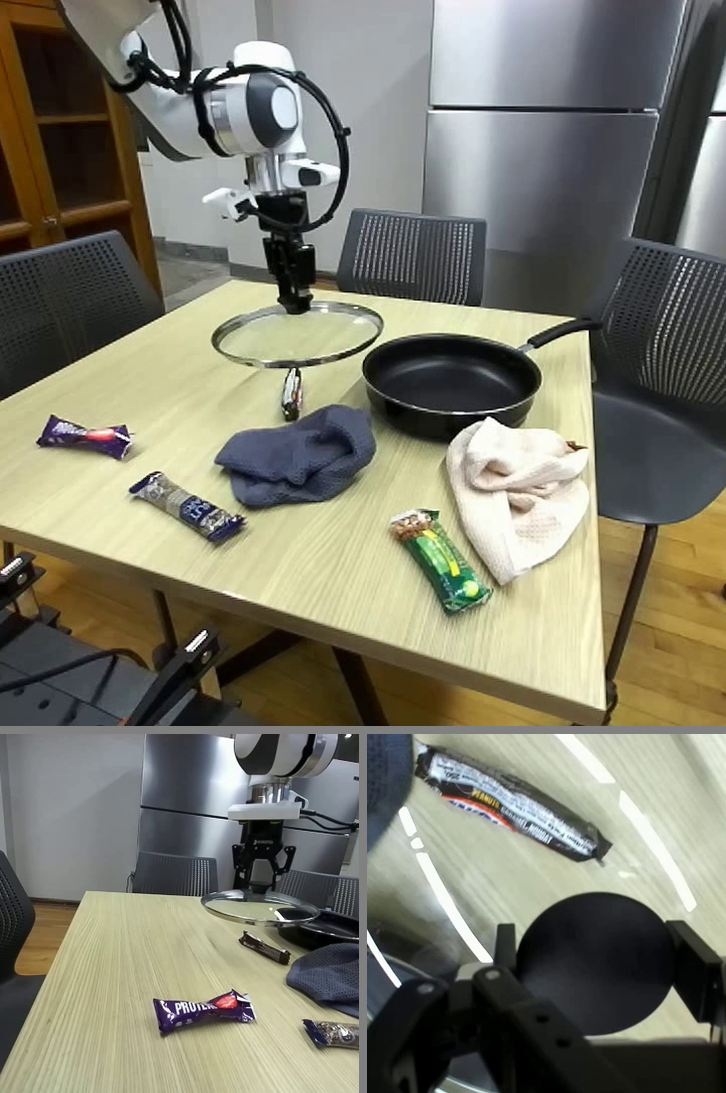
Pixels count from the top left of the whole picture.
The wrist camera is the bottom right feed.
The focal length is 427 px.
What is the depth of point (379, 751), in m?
0.277
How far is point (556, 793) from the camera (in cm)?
29.0
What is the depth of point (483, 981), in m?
0.121
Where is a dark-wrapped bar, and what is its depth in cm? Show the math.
Position in the image: (516, 805)
Edge pixels: (417, 758), (609, 848)
Span in the image = √((609 - 417)² + (848 - 758)²) = 212 px
True span ≈ 13.7 cm
Depth = focal length × true span / span in the image = 427 × 13.7 / 212 = 27.6 cm
